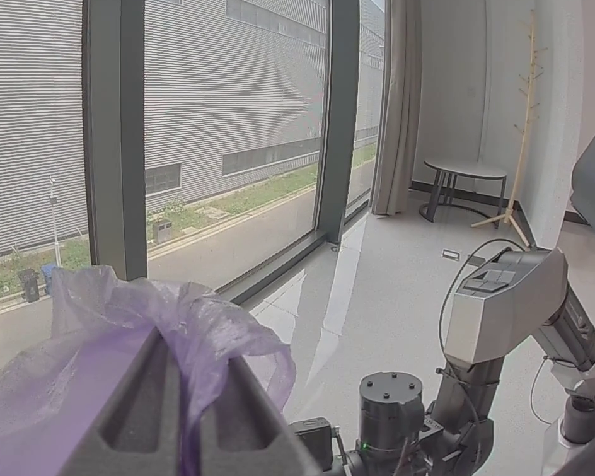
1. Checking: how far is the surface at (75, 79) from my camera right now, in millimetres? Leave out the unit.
582
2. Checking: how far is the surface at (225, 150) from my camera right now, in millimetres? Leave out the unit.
1157
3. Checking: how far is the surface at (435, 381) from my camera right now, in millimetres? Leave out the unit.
1179
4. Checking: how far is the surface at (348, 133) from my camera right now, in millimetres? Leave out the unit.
1900
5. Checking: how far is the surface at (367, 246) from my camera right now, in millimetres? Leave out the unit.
2164
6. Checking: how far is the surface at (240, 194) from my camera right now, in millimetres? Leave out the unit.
1327
